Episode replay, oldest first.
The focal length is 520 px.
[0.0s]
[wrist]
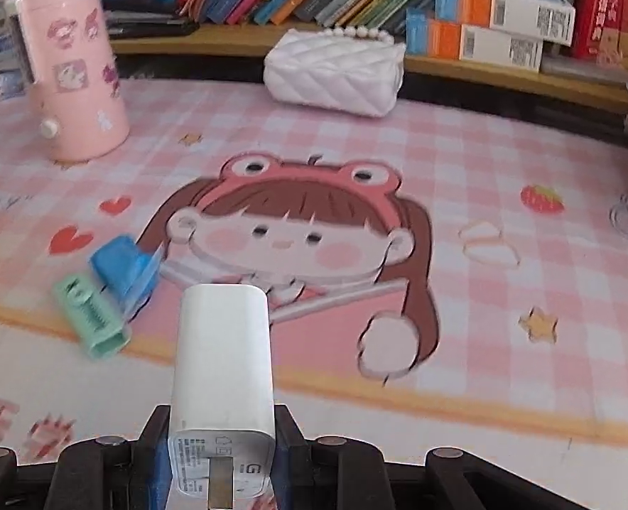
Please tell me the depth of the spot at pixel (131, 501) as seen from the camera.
0.085 metres
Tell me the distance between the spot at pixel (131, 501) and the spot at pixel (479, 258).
0.302 metres
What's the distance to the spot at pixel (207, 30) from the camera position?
0.597 metres
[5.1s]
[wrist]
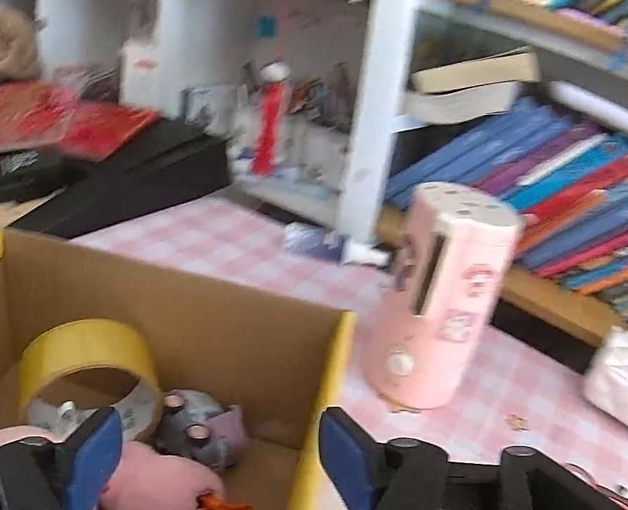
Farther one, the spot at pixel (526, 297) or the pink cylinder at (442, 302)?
the spot at pixel (526, 297)
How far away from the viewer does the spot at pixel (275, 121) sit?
0.648 metres
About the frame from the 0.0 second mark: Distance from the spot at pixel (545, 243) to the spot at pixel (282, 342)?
0.207 metres
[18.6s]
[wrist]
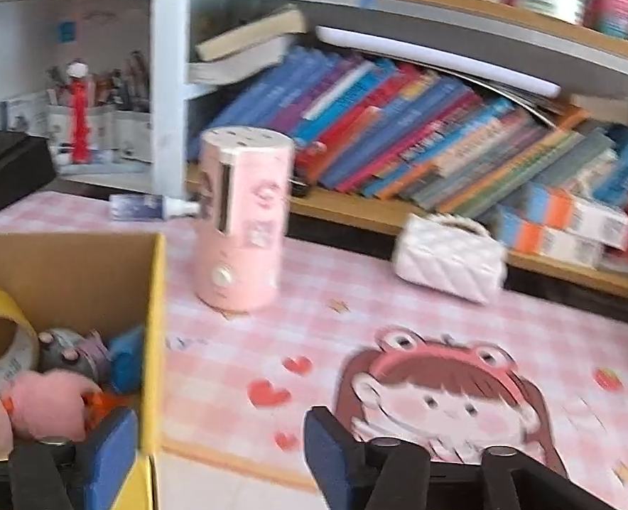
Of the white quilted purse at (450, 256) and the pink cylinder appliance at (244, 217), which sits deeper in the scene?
the white quilted purse
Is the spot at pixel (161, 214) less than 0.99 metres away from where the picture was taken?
yep
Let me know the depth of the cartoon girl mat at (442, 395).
0.443 metres
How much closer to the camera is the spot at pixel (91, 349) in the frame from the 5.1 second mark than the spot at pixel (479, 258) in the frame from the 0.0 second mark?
0.068 metres
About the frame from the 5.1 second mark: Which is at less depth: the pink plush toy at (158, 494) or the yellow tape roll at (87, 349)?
the pink plush toy
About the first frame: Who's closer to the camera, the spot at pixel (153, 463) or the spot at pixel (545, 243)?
the spot at pixel (153, 463)
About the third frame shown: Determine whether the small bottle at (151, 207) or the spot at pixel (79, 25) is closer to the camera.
the small bottle at (151, 207)
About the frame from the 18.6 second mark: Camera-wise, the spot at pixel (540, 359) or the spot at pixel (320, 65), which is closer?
the spot at pixel (540, 359)
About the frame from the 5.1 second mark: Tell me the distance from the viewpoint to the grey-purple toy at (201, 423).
0.301 metres
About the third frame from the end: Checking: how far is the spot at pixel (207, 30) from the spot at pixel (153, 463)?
0.602 metres
